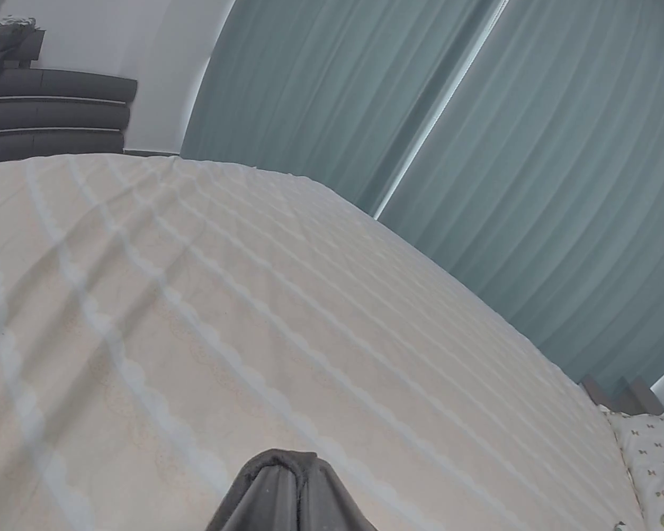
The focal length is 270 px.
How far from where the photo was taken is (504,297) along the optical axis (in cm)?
124.8

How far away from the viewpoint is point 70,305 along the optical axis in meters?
0.159

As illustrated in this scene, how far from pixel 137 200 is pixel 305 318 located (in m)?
0.303

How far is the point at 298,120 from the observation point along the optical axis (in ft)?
4.999

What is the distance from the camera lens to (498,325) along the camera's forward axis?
813 mm

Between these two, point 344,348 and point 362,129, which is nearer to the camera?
point 344,348

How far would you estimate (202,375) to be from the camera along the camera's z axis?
18.2cm

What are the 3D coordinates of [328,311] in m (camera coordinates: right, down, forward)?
(-0.004, 0.059, 0.356)

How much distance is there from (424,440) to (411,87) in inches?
58.64

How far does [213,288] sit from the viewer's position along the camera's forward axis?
274mm

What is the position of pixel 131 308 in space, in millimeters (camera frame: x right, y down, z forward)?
(-169, 31, 193)

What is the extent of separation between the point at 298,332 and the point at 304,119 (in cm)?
152.4

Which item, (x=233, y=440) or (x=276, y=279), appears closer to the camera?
(x=233, y=440)

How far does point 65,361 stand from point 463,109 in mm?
1547

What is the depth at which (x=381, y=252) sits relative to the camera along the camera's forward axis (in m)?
0.739

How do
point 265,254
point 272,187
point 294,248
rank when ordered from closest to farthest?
point 265,254 → point 294,248 → point 272,187

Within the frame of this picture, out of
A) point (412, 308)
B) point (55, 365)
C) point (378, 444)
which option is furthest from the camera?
point (412, 308)

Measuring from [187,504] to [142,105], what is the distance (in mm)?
2172

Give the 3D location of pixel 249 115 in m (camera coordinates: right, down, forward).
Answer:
(-0.495, -0.980, 1.643)

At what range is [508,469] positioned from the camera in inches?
10.28

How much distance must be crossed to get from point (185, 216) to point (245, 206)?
0.164 metres

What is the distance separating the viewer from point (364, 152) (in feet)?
4.633

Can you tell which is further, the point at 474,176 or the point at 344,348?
the point at 474,176
